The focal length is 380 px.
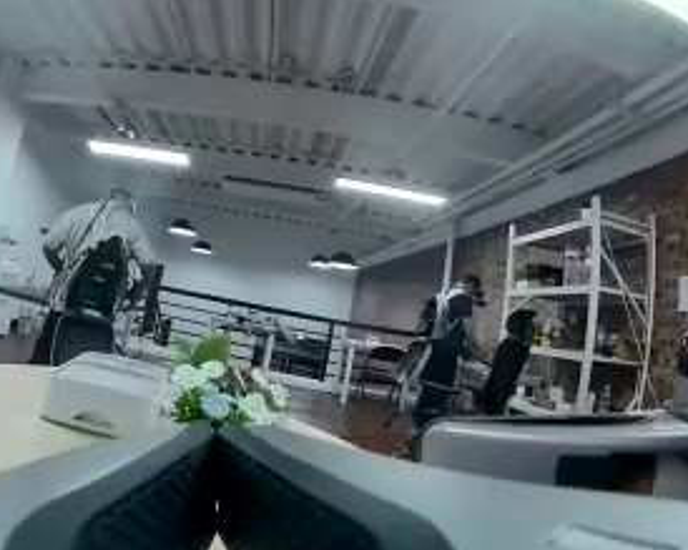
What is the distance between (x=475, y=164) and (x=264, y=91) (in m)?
2.571

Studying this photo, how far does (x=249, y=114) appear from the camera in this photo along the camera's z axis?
3.155 m

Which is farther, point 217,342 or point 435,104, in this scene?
point 435,104

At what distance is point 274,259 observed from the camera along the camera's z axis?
516.0cm

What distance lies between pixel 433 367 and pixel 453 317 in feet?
1.695

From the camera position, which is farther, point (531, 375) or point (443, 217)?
point (443, 217)

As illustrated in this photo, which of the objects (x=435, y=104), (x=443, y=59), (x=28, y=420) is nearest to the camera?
(x=28, y=420)

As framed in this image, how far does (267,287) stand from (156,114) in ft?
8.893

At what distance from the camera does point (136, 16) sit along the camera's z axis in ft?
7.248

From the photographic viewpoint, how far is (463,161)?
4.415m

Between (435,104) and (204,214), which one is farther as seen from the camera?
(204,214)

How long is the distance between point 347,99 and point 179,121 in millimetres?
2119

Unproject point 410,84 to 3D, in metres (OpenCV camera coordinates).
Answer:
(0.632, -1.581, 3.103)

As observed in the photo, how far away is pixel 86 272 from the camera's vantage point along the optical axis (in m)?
1.481

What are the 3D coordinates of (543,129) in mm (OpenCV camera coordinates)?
(1972, -1317, 3554)

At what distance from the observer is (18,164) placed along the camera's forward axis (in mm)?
3089

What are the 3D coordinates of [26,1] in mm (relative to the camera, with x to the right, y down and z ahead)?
(-2315, -2194, 1798)

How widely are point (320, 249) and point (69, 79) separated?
12.379 feet

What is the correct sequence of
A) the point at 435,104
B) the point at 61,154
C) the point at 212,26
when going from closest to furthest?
1. the point at 212,26
2. the point at 435,104
3. the point at 61,154

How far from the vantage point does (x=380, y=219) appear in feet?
17.509

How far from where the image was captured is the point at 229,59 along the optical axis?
2.845m

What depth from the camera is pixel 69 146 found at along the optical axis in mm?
3931

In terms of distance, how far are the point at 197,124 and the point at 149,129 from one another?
0.751 m
